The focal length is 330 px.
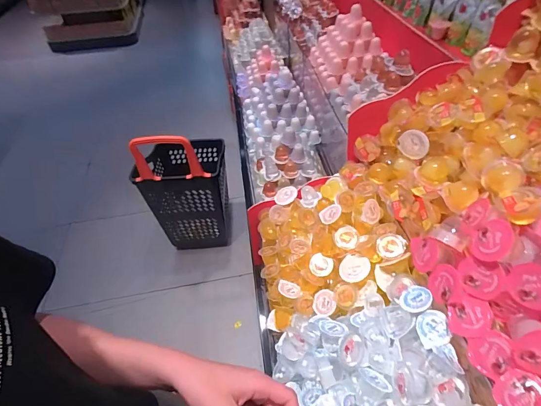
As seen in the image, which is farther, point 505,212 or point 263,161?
point 263,161

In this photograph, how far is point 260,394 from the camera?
1.193 feet

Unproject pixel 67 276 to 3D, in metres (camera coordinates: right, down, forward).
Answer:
(-1.348, 0.488, 2.204)

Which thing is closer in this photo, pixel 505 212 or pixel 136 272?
pixel 505 212

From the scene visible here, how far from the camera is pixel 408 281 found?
525 millimetres

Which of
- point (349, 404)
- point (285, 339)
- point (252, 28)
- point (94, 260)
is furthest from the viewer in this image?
point (94, 260)

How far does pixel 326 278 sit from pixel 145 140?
939 millimetres

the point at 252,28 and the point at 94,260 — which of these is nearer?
the point at 252,28

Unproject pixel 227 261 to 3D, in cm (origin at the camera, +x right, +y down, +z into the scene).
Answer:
(-24.8, 33.8, 190.1)

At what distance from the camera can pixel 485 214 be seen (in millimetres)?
446

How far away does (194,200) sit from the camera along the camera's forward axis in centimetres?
159.3

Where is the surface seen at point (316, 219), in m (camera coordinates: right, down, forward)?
(0.098, 0.035, 0.693)

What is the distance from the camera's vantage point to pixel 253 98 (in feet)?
3.906

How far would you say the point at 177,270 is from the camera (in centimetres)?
189.4

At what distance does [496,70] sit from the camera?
584 millimetres

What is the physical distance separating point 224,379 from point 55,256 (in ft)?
7.605

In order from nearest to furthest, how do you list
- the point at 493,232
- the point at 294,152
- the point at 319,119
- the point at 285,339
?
the point at 493,232, the point at 285,339, the point at 294,152, the point at 319,119

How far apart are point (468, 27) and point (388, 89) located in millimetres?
241

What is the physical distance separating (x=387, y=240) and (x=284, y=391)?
0.308 m

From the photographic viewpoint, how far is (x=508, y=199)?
0.452m

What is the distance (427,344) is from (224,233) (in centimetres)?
142.6

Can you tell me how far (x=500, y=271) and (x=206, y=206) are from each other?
4.480 ft

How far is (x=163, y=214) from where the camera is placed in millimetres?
1662
